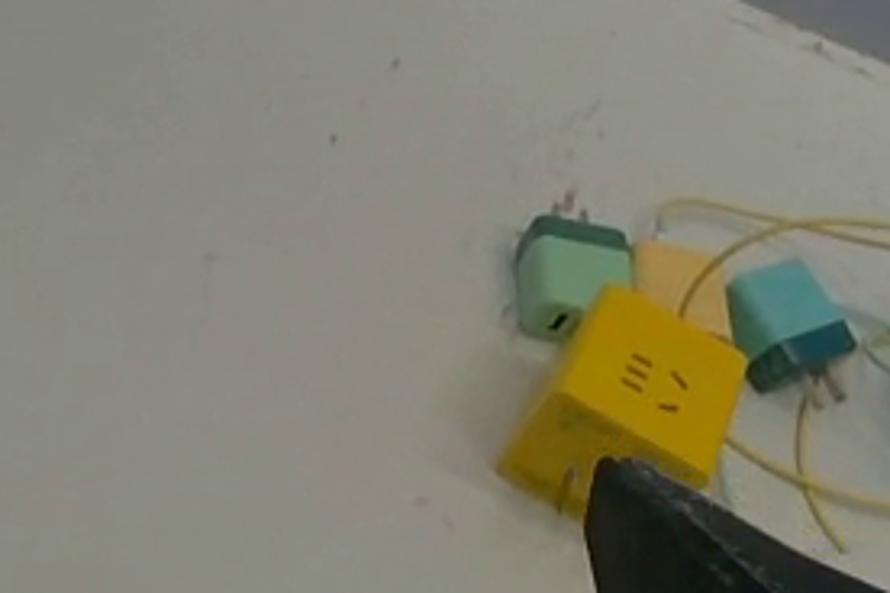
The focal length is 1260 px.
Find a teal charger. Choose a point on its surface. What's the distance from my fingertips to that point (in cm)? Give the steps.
Where the fingertips would meet: at (222, 485), depth ≈ 14.8 cm
Teal charger: at (569, 259), depth ≈ 49.6 cm
Forward = object depth - fingertip depth = 49.6 - 14.8 = 34.8 cm
Right of the fingertips ≈ 11.7 cm
Down from the fingertips ≈ -3.2 cm
Straight-line distance = √(forward² + right² + down²) = √(34.8² + 11.7² + (-3.2)²) = 36.9 cm
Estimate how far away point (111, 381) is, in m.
0.444
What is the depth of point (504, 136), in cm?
56.9
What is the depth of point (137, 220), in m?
0.490
